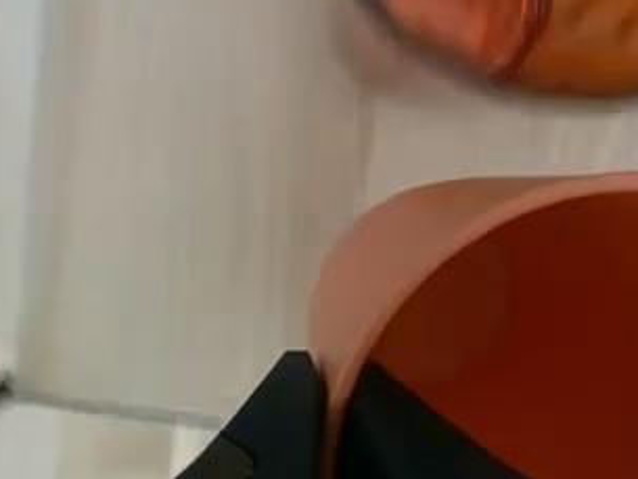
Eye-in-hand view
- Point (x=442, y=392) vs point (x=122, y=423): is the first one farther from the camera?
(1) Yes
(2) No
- (2)
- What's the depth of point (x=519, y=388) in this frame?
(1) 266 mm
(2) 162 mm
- (2)
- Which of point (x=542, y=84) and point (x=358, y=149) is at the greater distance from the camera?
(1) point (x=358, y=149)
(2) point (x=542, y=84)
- (1)
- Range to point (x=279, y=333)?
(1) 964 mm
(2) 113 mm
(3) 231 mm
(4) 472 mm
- (3)
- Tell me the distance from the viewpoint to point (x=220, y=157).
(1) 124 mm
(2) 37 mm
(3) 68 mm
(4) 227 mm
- (4)
